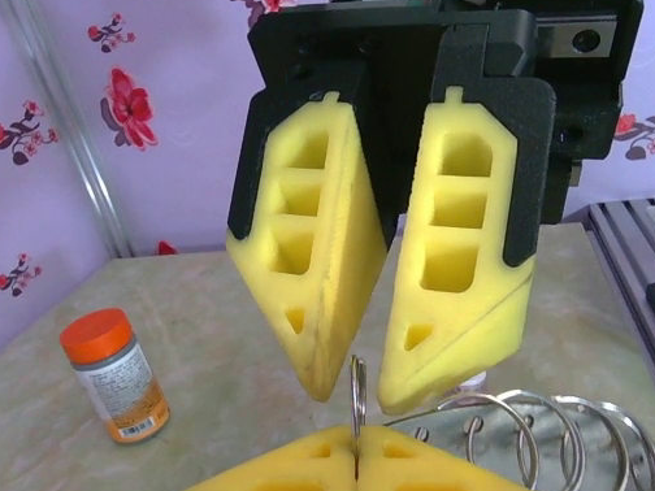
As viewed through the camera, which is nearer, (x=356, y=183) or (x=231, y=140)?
(x=356, y=183)

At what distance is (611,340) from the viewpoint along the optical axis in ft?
1.408

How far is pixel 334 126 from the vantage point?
11.5 centimetres

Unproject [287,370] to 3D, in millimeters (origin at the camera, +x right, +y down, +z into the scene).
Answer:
(-37, 120, 487)

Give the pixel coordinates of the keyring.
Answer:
[585, 451]

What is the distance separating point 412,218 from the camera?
0.103 m

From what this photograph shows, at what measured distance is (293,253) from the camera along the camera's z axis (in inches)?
4.54

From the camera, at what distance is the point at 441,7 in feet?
0.403

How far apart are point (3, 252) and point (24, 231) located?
0.043 metres

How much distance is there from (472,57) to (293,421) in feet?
1.219

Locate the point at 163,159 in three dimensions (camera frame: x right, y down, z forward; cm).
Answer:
(-25.2, -13.2, 80.0)

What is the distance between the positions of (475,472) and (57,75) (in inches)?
33.76

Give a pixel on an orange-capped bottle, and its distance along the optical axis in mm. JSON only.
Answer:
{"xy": [117, 372], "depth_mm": 408}

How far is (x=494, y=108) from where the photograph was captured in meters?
0.104

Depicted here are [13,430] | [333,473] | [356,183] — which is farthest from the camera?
[13,430]

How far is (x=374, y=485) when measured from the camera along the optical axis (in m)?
0.068

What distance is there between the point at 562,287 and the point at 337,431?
491mm

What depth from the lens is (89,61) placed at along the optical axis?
2.480 feet

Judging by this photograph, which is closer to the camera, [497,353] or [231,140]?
[497,353]
